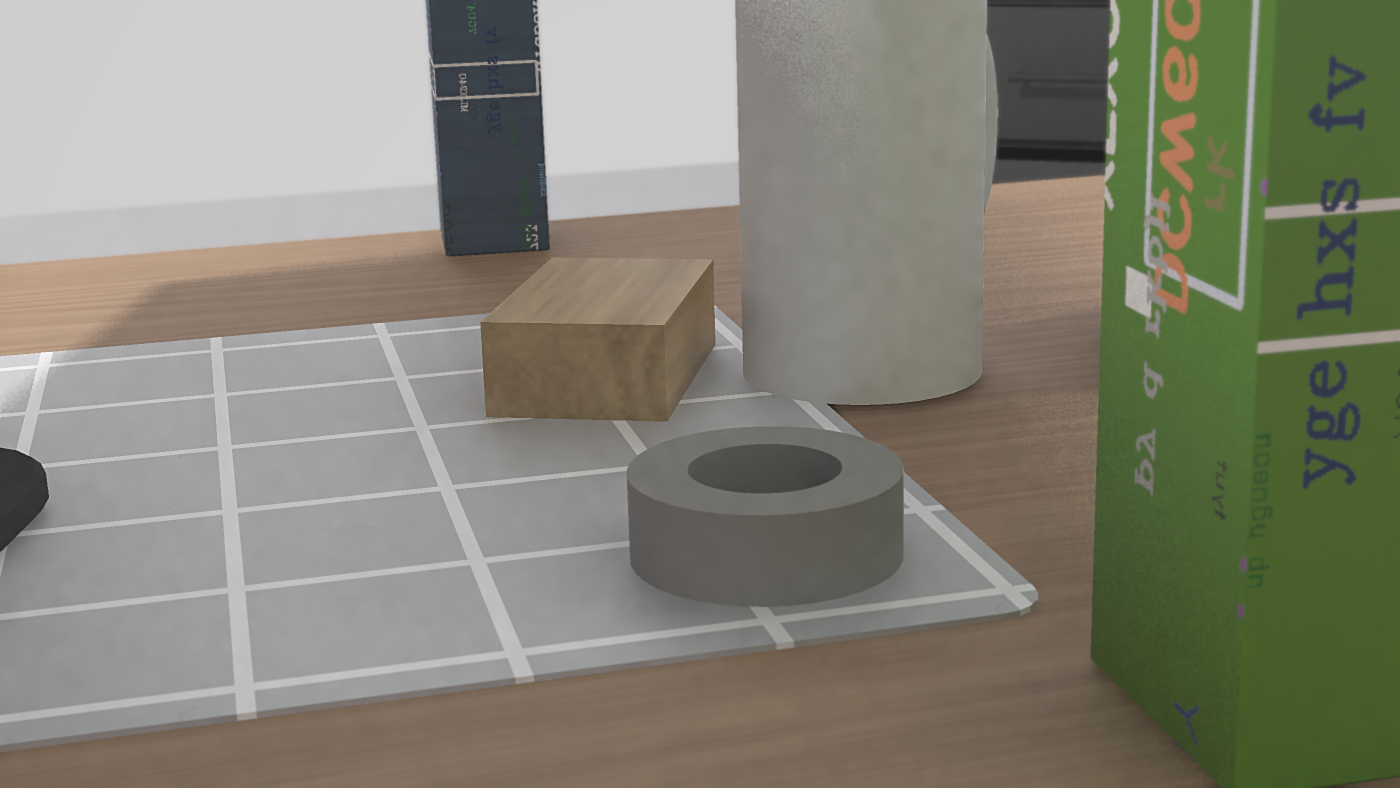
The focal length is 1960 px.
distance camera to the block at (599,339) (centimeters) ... 50
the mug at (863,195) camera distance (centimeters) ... 50
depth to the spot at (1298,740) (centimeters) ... 31
